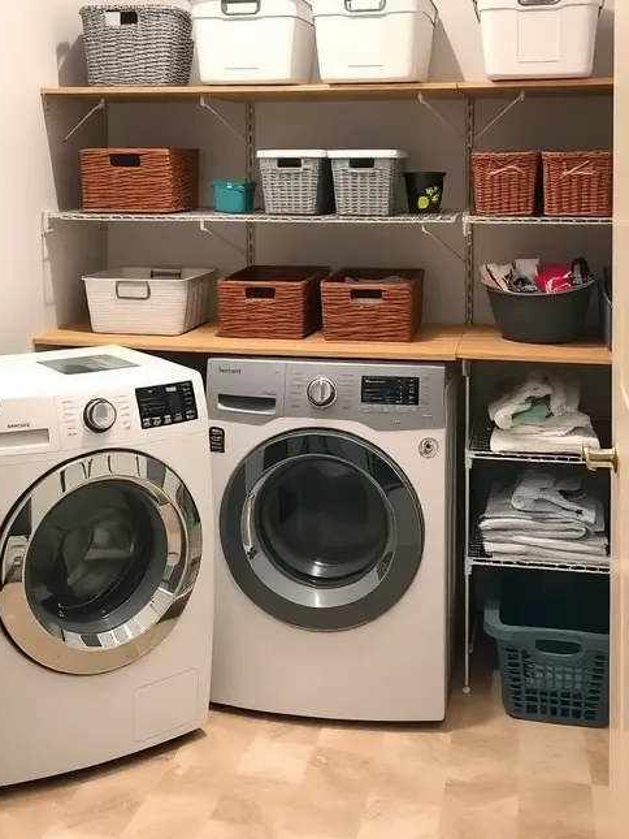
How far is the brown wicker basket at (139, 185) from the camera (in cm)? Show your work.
Edges: (79, 180), (199, 180)
Real size ~ 34.4 cm
Apparent size = 199 - 79 = 120 px
Focal length ~ 1210 px
Depth = focal length * real size / apparent size = 1210 * 34.4 / 120 = 346.9 cm
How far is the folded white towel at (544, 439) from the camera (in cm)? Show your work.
Edges: (489, 442), (598, 441)
Real size ~ 28.7 cm
Apparent size = sqrt((598 - 489)**2 + (442 - 441)**2) = 109 px
Depth = focal length * real size / apparent size = 1210 * 28.7 / 109 = 318.6 cm
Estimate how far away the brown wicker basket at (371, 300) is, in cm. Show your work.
Edges: (320, 305), (422, 305)
Real size ~ 27.5 cm
Apparent size = 422 - 320 = 102 px
Depth = focal length * real size / apparent size = 1210 * 27.5 / 102 = 326.2 cm
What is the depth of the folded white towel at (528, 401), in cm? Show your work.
Edges: (489, 417), (577, 387)
Real size ~ 24.8 cm
Apparent size = sqrt((577 - 489)**2 + (417 - 387)**2) = 93 px
Depth = focal length * real size / apparent size = 1210 * 24.8 / 93 = 322.7 cm
